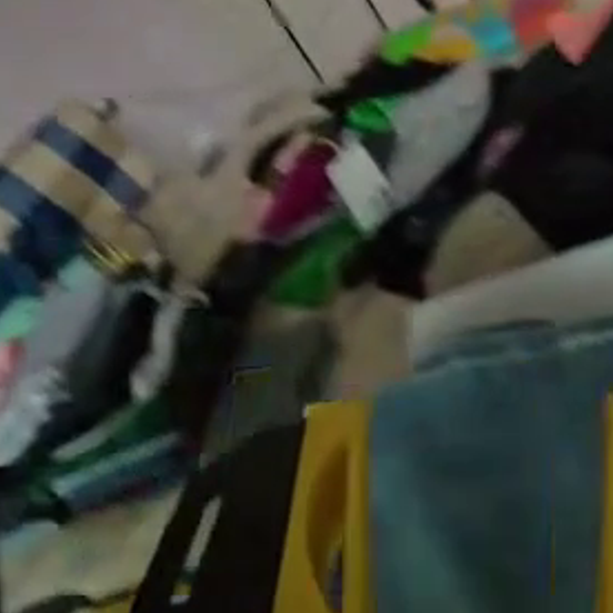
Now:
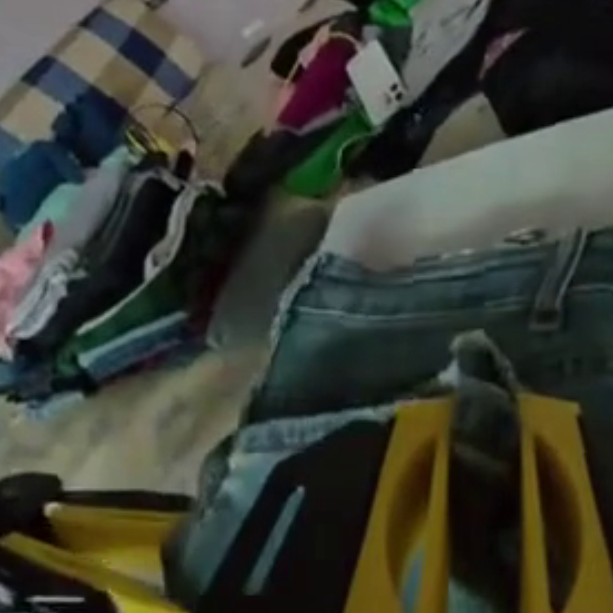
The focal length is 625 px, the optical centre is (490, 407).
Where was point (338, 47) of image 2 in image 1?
[317, 152]
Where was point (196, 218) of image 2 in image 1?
[186, 331]
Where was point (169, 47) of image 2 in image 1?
[121, 158]
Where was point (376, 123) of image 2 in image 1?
[367, 228]
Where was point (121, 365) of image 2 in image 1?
[103, 493]
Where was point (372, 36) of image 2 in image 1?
[352, 140]
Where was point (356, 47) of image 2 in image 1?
[336, 152]
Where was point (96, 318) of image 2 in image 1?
[75, 442]
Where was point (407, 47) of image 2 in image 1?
[392, 150]
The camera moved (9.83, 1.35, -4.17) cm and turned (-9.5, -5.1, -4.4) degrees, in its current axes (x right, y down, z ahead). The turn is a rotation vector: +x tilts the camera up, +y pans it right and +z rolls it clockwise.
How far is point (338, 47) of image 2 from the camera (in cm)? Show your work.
Same point in image 1: (317, 152)
Lens distortion: too large to triangulate
Depth by eye: about 96.7 cm
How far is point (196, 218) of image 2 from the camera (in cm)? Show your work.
Same point in image 1: (186, 331)
Lens distortion: too large to triangulate
Depth by eye: about 80.2 cm
